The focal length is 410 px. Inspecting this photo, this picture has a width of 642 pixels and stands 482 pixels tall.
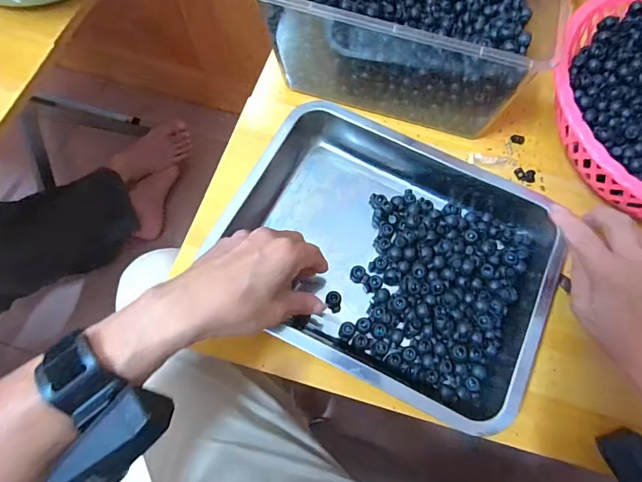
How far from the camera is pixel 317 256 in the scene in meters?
0.360

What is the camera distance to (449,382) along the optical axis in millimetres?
380

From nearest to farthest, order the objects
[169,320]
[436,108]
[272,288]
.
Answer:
[169,320], [272,288], [436,108]

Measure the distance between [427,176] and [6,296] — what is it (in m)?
0.756

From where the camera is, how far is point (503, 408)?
337 millimetres

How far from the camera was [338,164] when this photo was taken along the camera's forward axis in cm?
47.0

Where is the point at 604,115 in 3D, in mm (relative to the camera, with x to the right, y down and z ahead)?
(306, -136, 424)

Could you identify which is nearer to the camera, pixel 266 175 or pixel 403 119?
pixel 266 175

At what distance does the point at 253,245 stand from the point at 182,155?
697 millimetres

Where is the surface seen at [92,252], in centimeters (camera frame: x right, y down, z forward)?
(-46.3, 2.4, 86.2)

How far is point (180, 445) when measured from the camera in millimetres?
412

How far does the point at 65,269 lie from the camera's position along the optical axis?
83.1 cm

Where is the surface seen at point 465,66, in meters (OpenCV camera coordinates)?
(0.142, -0.171, 0.392)

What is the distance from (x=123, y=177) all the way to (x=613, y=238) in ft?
2.844

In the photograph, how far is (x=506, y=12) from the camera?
1.543 feet

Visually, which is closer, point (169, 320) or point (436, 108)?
point (169, 320)

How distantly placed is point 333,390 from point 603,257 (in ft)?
0.868

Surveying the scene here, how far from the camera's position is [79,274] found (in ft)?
2.797

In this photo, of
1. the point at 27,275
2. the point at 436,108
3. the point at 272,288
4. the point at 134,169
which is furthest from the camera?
the point at 134,169

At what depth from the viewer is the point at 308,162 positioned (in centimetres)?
46.7

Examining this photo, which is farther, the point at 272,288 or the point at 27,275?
the point at 27,275

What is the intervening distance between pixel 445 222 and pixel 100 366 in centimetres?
33.0

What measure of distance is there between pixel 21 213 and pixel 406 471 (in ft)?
2.866
